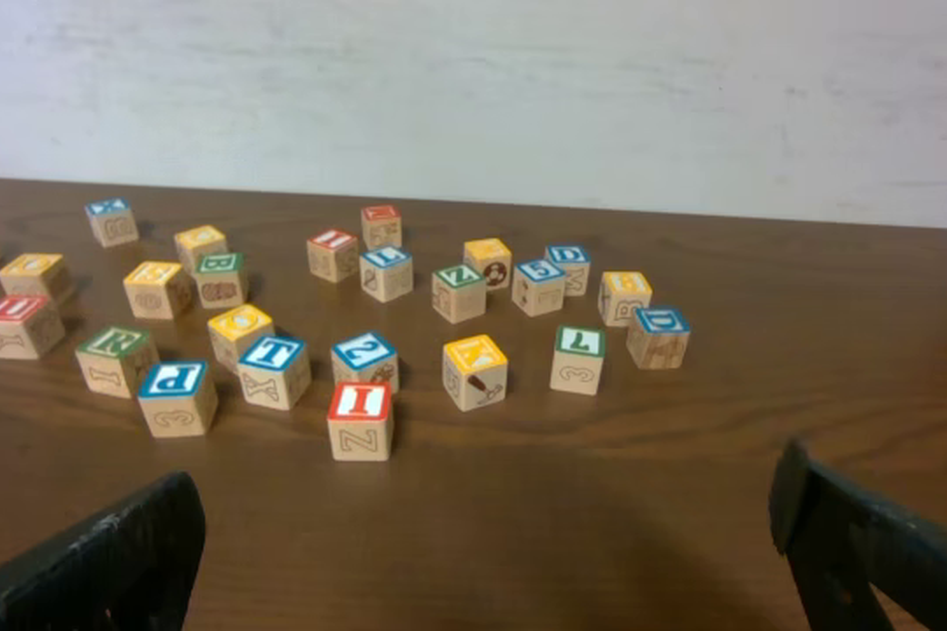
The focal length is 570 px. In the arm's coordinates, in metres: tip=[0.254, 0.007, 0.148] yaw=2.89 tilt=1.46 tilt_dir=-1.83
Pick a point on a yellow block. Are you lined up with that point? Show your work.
Yellow block: pixel (476, 353)
Where the gripper would land if it went straight down: below the image
Error right in the image ~ -0.001 m
Error up in the image ~ 0.213 m
Image right, in the arm's axes = (cos(yaw), sin(yaw)) = (cos(2.89), sin(2.89)) = (-0.969, 0.249)
Image up, in the arm's axes = (-sin(yaw), cos(yaw)) = (-0.249, -0.969)
Move = error right * image right + error up * image up = -0.001 * (-0.969, 0.249) + 0.213 * (-0.249, -0.969) = (-0.052, -0.207) m
Target = tip + move = (0.254, 0.007) + (-0.052, -0.207) = (0.202, -0.200) m
Length of the move = sqrt((-0.052)**2 + (-0.207)**2) = 0.213 m
Lined up (within 0.02 m)? 0.213 >= 0.02, so no
